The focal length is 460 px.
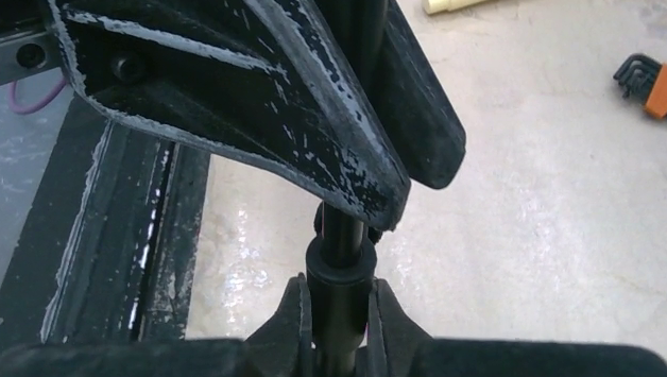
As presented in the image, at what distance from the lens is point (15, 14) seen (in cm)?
10.4

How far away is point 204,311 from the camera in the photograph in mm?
338

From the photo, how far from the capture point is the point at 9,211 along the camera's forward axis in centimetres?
39.6

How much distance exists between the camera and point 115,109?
107 millimetres

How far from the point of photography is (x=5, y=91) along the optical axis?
47.2 centimetres

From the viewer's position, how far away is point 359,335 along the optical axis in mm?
132

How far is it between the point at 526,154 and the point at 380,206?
0.316 metres

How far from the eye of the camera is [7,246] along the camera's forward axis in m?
0.379

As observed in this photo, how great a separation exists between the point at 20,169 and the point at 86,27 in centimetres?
39.1

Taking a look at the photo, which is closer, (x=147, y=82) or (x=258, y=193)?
(x=147, y=82)

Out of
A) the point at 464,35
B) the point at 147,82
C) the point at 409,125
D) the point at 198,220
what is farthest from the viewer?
the point at 464,35

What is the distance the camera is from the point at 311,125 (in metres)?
0.086

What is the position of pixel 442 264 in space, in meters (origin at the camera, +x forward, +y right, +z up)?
(0.330, 0.078, -0.055)

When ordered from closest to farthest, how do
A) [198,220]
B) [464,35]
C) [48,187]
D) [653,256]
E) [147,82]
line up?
1. [147,82]
2. [653,256]
3. [198,220]
4. [48,187]
5. [464,35]

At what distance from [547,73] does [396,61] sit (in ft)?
1.228

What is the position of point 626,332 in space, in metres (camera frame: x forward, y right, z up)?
(0.290, 0.189, -0.093)

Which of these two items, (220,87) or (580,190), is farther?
(580,190)

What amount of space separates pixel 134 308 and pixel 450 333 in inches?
8.96

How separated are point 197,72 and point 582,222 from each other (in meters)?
0.316

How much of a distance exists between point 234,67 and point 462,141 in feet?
0.156

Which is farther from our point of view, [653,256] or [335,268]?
[653,256]

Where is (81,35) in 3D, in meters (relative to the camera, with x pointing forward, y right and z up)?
(0.100, -0.055, 0.033)

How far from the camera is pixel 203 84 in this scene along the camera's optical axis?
4.03 inches
